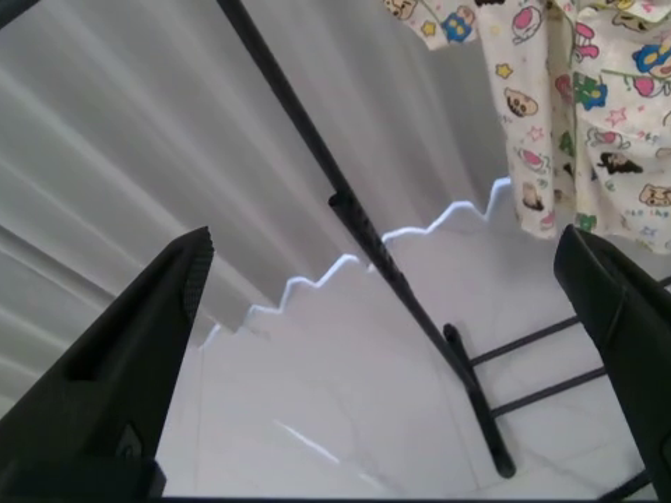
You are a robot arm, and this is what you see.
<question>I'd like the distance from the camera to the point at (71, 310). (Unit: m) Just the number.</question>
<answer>1.443</answer>
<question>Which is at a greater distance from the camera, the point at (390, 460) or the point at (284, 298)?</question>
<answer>point at (284, 298)</answer>
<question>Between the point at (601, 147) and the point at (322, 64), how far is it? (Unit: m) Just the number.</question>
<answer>0.714</answer>
